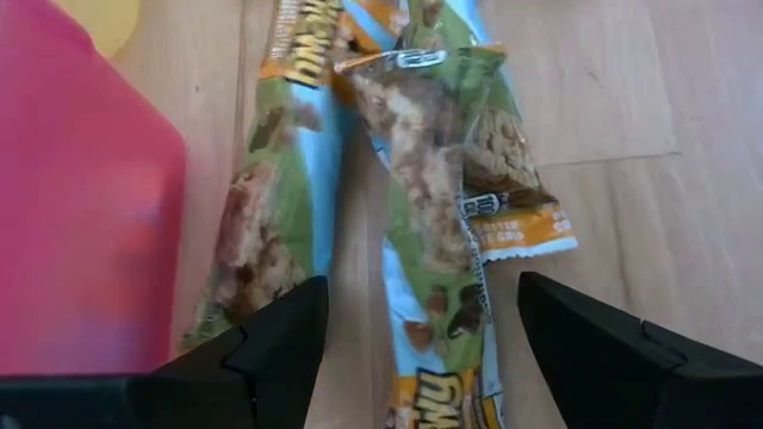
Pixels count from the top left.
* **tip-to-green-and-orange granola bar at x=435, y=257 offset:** right 2 mm, up 14 mm, back 10 mm
